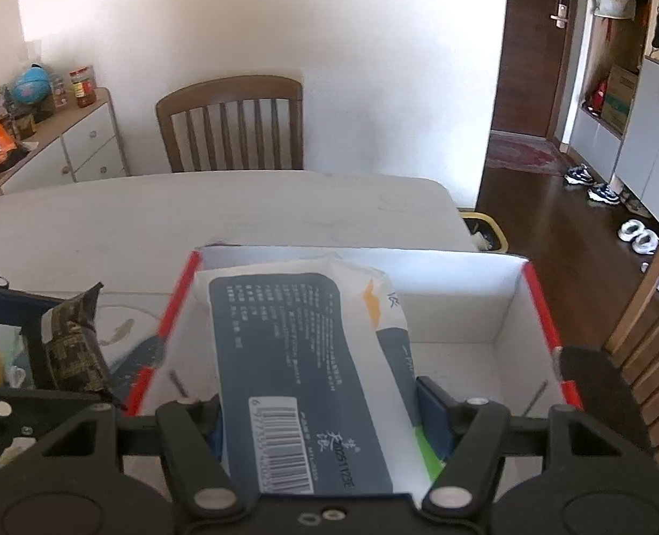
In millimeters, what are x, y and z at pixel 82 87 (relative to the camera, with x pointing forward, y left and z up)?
(1045, 810, 610)

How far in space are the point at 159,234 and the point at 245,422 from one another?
0.476 meters

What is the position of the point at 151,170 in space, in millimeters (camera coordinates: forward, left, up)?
(1328, 641, 361)

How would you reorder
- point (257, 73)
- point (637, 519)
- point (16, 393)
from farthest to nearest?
1. point (257, 73)
2. point (16, 393)
3. point (637, 519)

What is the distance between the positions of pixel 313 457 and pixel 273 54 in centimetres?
120.4

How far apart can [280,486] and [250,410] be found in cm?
2.4

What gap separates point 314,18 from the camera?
99.9 centimetres

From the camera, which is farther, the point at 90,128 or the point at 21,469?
the point at 90,128

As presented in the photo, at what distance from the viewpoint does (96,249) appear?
508mm

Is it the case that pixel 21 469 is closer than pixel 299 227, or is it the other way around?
pixel 21 469

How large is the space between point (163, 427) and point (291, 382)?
47mm

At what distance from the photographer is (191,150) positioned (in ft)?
3.880

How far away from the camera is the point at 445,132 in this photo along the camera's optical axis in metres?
1.208

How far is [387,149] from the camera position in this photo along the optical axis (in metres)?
1.262

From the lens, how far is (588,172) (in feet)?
7.037

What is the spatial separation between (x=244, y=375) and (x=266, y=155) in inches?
47.45

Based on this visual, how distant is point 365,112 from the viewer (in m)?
1.188

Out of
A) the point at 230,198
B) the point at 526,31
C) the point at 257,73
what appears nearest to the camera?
the point at 230,198

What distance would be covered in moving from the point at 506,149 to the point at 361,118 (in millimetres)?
1712

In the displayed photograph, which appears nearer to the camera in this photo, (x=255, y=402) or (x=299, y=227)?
(x=255, y=402)

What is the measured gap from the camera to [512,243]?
1.723 meters

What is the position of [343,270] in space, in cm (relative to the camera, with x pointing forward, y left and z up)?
(15.8, -0.6, -0.1)

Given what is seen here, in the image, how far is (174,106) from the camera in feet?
3.475
